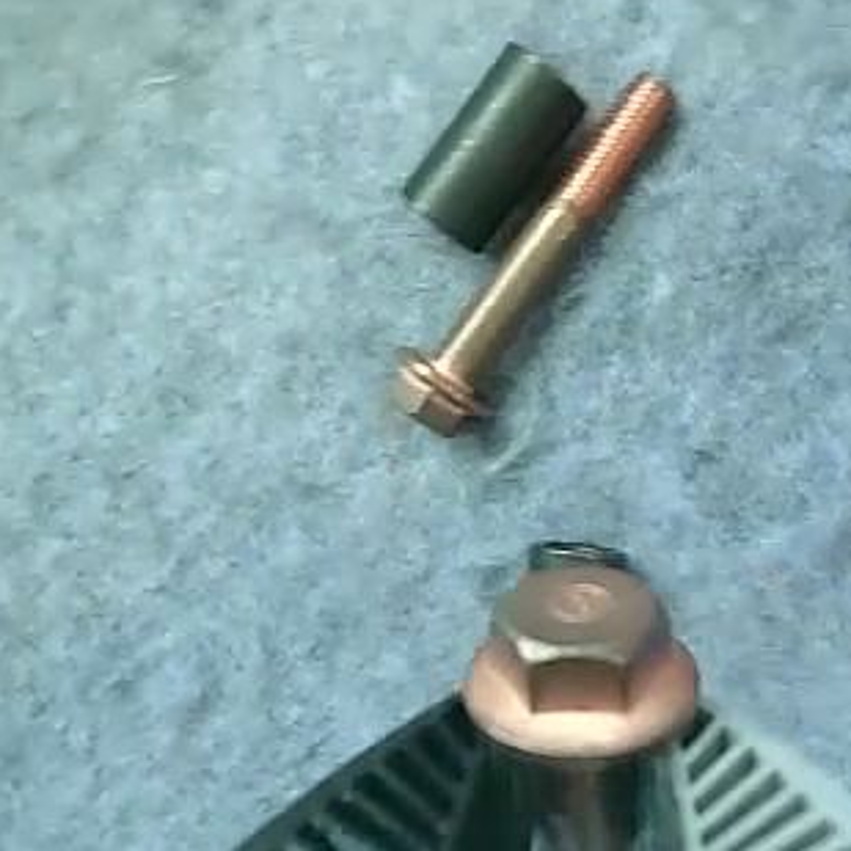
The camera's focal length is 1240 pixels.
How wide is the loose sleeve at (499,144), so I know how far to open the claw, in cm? The loose sleeve at (499,144): about 1.8cm.
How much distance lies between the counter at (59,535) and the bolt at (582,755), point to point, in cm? I'd say 17.8cm.
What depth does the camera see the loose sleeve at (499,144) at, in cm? The depth is 21.7cm.
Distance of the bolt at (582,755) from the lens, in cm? 11.5cm, roughly.
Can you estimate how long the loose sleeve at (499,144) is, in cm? 3.4cm.
